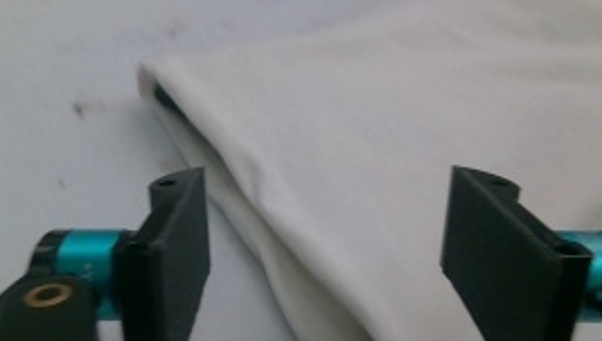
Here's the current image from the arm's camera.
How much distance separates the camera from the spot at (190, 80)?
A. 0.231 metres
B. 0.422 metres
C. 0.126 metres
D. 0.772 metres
A
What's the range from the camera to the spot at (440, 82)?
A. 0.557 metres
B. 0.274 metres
B
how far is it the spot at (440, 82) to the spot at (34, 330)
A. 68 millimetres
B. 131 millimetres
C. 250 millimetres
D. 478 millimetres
C
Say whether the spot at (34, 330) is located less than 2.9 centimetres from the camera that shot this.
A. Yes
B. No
B
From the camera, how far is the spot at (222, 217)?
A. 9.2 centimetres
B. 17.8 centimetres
B
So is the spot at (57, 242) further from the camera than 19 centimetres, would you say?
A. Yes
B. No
B
